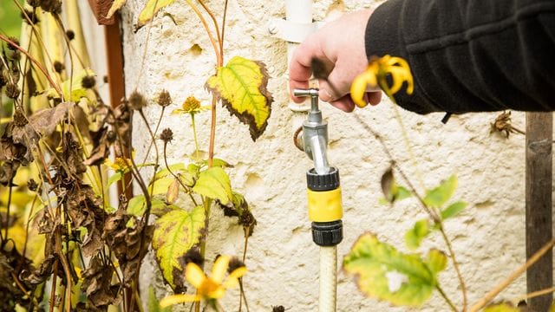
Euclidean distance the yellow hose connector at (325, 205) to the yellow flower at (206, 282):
231 millimeters.
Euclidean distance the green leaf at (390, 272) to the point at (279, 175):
394 millimeters.
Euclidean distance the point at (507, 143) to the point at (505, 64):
504 millimeters.
